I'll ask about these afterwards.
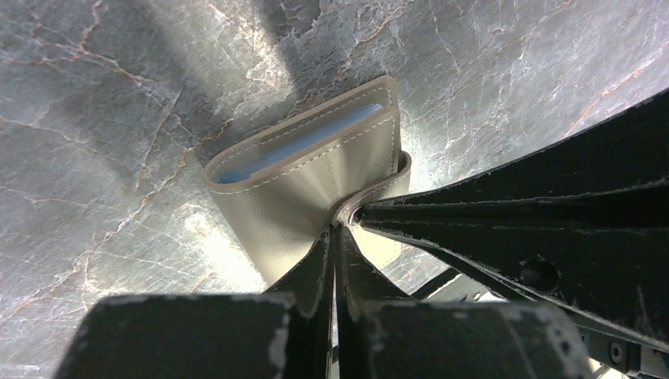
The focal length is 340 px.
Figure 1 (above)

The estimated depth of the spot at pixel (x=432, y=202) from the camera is 12 centimetres.
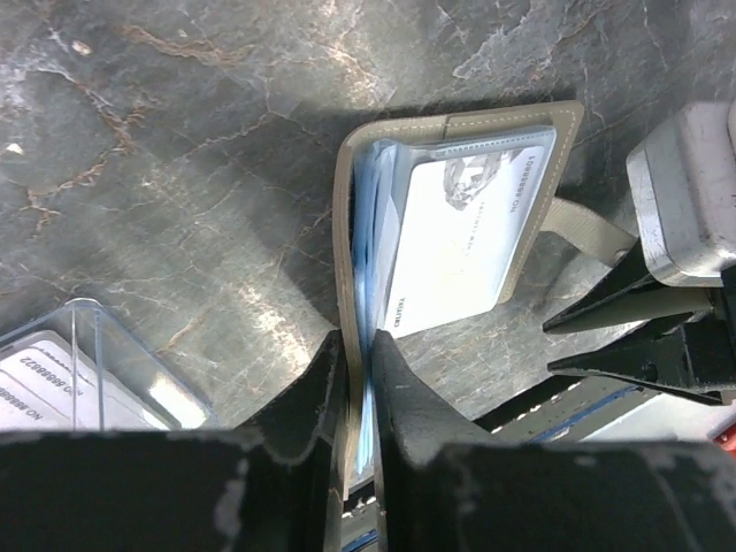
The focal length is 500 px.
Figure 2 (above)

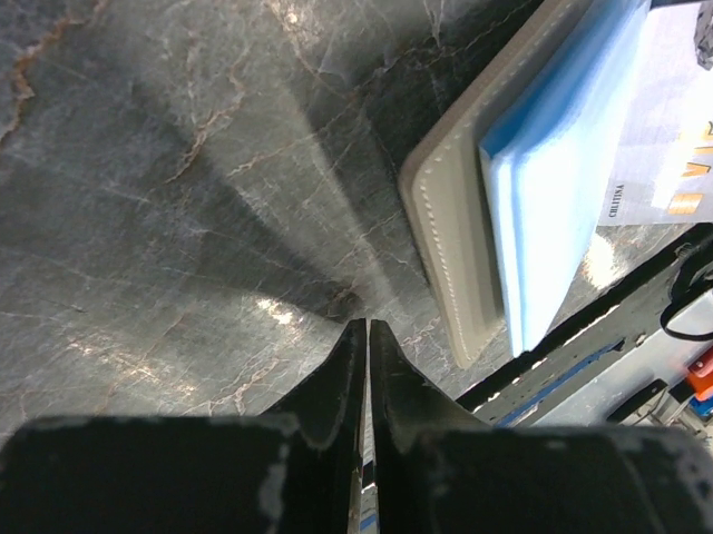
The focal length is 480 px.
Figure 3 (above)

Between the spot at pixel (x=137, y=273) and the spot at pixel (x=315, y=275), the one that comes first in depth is the spot at pixel (x=137, y=273).
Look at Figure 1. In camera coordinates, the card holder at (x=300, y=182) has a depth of 12 centimetres.
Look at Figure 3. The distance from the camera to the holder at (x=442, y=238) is 10 centimetres.
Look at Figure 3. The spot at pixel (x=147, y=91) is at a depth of 8 centimetres.
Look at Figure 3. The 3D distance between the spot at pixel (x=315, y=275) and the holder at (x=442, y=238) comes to 4 centimetres.
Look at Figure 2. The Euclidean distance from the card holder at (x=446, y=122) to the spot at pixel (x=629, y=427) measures 45 centimetres.
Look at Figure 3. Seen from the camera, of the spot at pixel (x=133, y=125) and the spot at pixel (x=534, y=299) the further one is the spot at pixel (x=534, y=299).
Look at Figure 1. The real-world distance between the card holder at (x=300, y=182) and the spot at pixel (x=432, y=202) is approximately 5 centimetres.
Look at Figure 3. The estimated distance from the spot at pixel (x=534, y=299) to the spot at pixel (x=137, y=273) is 10 centimetres.
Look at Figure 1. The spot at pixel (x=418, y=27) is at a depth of 13 centimetres.
